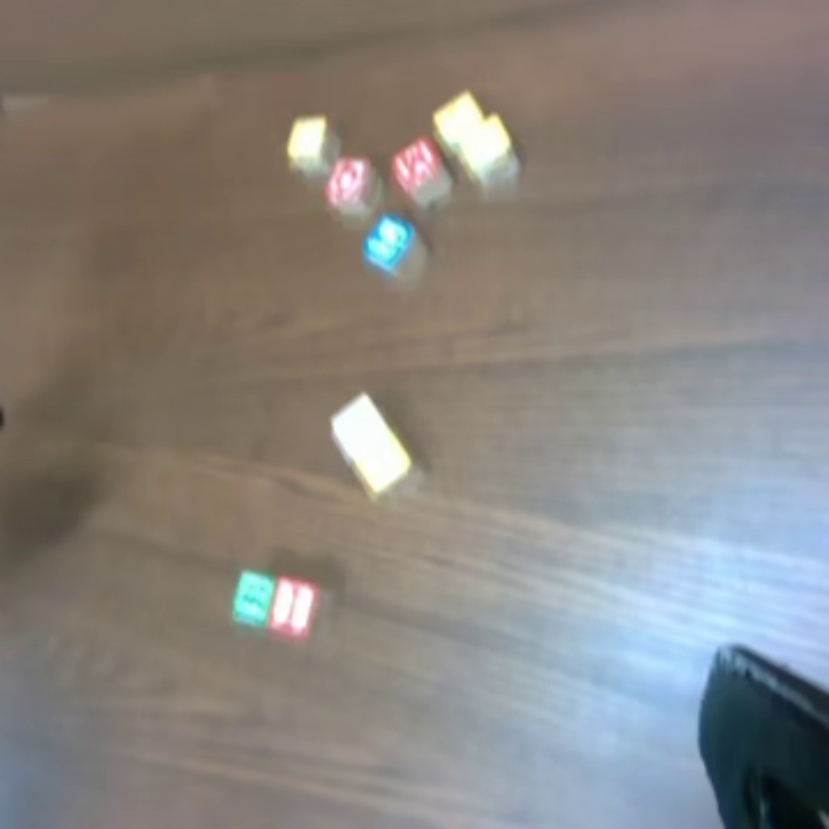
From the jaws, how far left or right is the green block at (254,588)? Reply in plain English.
The lateral move that lines the hand up with the green block at (254,588) is 56 mm to the left.

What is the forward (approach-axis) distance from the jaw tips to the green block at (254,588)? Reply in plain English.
The gripper's remaining advance to be level with the green block at (254,588) is 326 mm.

